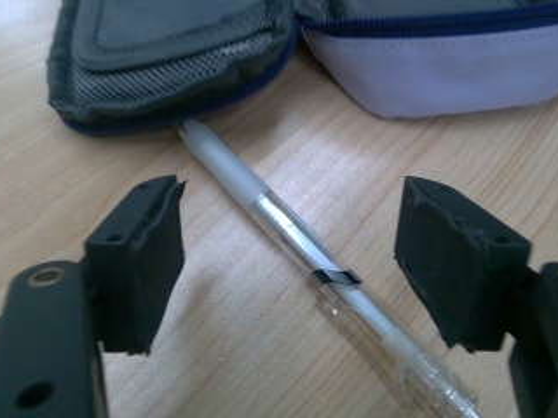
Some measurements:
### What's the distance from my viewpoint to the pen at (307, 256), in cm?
12.2 centimeters

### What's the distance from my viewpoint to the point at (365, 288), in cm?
11.9 centimeters

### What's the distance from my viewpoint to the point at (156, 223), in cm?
8.1 centimeters

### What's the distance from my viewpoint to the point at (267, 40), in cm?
12.9 centimeters

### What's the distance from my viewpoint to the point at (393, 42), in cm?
13.4 centimeters

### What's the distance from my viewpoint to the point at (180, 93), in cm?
12.7 centimeters

